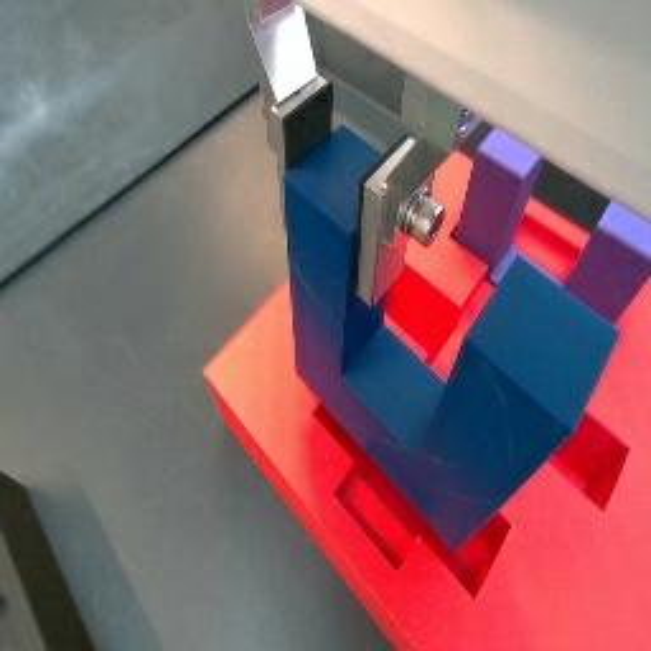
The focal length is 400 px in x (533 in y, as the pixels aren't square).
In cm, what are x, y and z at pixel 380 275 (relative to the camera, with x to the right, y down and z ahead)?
(2.1, -1.3, 13.5)

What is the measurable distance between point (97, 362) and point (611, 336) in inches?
12.65

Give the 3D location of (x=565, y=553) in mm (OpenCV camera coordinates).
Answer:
(116, 80, 185)

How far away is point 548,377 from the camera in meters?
0.101

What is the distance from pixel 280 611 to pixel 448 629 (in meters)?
0.099

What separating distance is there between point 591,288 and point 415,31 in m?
0.202

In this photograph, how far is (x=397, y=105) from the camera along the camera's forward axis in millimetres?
425

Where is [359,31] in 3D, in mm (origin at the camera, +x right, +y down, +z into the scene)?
(9, -46, 82)

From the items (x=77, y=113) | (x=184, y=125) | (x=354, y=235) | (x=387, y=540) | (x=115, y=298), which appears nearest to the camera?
(x=354, y=235)

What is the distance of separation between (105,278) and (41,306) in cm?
5.3

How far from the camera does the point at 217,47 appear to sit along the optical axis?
0.430 meters

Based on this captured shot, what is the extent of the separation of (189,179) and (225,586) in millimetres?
284

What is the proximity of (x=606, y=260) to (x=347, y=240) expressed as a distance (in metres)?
0.163

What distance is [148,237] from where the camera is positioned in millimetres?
361

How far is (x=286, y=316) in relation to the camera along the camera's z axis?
0.251 m

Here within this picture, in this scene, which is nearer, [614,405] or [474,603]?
[474,603]

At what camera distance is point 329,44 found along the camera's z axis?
482 millimetres

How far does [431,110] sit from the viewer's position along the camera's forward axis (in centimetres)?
10.3

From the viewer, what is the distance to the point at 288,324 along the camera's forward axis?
0.249 m

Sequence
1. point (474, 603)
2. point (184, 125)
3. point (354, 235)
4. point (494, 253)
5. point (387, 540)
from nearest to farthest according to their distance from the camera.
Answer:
point (354, 235) < point (474, 603) < point (387, 540) < point (494, 253) < point (184, 125)

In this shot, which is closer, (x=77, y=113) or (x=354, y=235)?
(x=354, y=235)

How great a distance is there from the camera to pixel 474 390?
4.54 inches

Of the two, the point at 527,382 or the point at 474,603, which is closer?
the point at 527,382
